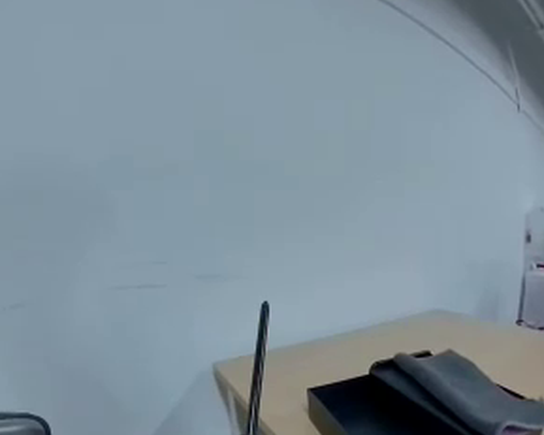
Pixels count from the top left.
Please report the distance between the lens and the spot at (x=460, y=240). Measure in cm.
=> 120
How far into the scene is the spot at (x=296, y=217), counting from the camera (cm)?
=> 82
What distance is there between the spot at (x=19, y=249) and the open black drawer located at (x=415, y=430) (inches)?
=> 32
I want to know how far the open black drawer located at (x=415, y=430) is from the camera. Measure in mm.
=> 298
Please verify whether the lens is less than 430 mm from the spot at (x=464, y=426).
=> yep
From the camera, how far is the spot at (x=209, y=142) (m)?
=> 0.74
